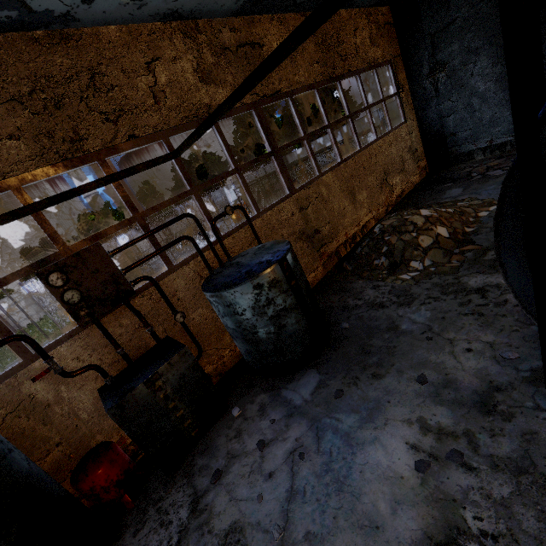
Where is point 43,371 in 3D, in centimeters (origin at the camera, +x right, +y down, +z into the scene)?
(-330, 141, 391)

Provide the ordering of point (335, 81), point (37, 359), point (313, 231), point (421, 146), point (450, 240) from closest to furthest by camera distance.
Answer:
point (37, 359) → point (450, 240) → point (313, 231) → point (335, 81) → point (421, 146)

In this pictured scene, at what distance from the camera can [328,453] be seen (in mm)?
3705

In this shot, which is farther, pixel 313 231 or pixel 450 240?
pixel 313 231

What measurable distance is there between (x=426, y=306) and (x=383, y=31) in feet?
37.8

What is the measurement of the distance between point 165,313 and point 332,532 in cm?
425

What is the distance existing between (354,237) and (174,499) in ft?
27.2

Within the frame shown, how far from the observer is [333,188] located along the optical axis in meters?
8.75

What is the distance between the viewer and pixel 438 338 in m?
4.55

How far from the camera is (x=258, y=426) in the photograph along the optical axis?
460 cm

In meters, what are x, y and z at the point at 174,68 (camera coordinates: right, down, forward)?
(-2.01, -4.18, 5.58)

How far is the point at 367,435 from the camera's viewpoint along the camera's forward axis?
12.1ft

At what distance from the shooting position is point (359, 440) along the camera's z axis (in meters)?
3.67

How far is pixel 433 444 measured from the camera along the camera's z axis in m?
3.26

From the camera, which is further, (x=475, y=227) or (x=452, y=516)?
(x=475, y=227)

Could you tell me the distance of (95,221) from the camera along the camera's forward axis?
117ft

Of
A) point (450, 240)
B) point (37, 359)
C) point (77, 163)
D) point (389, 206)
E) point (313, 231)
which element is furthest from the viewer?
point (389, 206)

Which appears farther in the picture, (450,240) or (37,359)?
(450,240)

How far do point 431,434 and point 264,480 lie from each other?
2.28 m

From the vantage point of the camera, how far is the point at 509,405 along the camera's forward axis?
3.26 metres

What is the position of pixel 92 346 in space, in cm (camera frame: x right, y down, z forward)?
(-311, 127, 470)

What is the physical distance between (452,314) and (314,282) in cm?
389

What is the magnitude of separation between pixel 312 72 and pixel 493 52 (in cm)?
722
